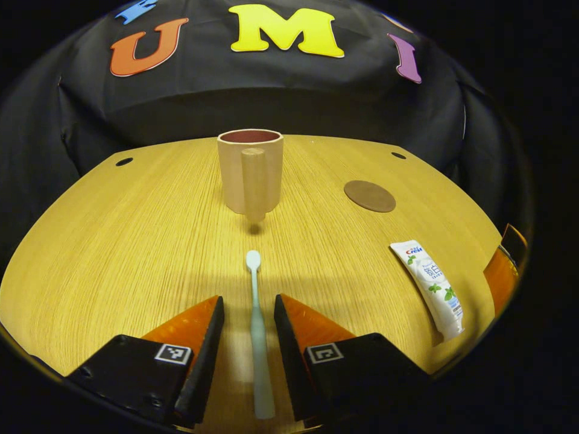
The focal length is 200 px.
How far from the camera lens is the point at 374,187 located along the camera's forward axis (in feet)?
1.023

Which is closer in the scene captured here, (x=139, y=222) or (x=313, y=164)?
(x=139, y=222)

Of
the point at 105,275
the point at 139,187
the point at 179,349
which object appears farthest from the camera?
the point at 139,187

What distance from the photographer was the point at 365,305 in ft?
0.476

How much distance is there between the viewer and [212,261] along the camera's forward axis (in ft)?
0.542

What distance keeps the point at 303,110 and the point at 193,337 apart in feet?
2.027

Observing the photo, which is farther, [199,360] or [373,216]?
[373,216]

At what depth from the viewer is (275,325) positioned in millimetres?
125

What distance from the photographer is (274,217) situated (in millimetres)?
226

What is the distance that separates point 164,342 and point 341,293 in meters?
0.141

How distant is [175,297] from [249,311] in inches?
2.55

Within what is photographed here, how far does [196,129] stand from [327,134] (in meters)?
0.409

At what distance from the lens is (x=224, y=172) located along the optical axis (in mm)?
198

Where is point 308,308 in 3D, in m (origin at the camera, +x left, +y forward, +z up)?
(-0.016, 0.118, -0.070)

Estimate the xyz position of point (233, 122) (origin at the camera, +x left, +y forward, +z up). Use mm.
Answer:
(148, 483, 318)

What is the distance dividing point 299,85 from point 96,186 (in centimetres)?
60.3

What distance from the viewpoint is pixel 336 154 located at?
0.431m

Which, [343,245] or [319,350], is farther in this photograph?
[343,245]

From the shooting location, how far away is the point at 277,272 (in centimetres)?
16.6

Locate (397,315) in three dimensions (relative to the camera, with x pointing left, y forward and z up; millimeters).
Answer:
(-106, 136, -99)

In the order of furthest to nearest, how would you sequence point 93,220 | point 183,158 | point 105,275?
point 183,158
point 93,220
point 105,275

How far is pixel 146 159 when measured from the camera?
0.359 m

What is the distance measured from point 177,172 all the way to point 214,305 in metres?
0.297
